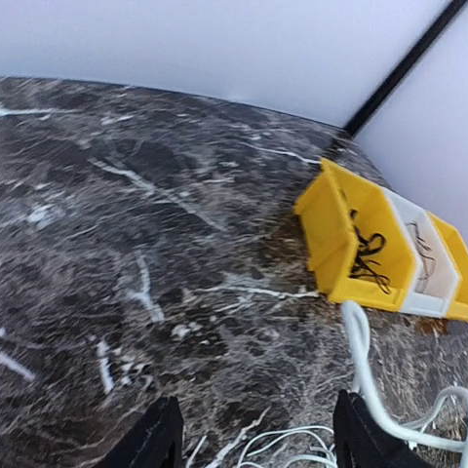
How far does the outer yellow bin at x=338, y=192 sit from the gripper fingertips, in centimetres? Answer in a sentence.
The outer yellow bin at x=338, y=192 lies roughly 31.7 centimeters from the fingertips.
How far forward of the tool tip is the white bin at x=438, y=278, along the tool axis, in centimetres? Answer in a sentence.
To be level with the white bin at x=438, y=278, the gripper must still advance 32.0 centimeters.
On which side, left or right, of the fingers is the white bin at x=438, y=278? Answer in a sentence.
The side of the gripper that the white bin at x=438, y=278 is on is the right.
